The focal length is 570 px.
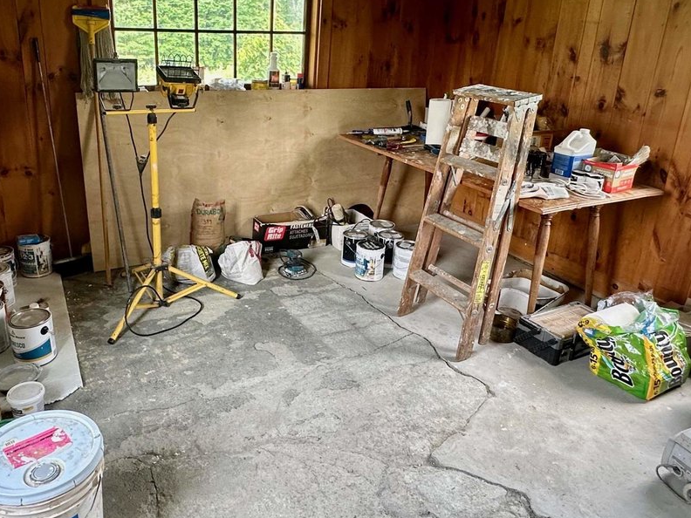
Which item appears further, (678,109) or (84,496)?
(678,109)

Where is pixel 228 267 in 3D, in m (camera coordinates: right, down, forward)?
(-0.72, 0.04, 3.35)

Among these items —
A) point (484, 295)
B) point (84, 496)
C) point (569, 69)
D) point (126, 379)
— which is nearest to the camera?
point (84, 496)

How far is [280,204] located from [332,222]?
0.38 m

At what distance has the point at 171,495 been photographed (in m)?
1.89

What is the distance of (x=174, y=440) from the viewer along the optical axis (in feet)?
6.95

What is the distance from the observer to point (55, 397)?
2.27m

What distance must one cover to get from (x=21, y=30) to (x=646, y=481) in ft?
11.5

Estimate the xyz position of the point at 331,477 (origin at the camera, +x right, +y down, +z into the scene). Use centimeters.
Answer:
(-6, 75, 203)

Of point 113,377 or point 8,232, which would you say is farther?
point 8,232

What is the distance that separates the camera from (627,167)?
3075 millimetres

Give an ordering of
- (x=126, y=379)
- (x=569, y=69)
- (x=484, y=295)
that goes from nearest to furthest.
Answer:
(x=126, y=379)
(x=484, y=295)
(x=569, y=69)

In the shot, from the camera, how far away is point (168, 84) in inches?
110

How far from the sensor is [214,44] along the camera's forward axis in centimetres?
348

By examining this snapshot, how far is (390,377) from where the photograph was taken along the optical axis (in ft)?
8.57

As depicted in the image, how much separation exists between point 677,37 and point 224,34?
2.55 metres

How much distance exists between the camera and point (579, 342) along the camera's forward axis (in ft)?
9.39

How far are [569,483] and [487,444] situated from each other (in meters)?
0.30

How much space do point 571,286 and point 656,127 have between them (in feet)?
3.46

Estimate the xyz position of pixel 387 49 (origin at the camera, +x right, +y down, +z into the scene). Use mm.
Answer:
(289, -1546, 4095)

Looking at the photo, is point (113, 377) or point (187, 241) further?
point (187, 241)

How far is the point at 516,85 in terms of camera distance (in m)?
3.90

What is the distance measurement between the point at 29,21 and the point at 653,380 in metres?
3.50
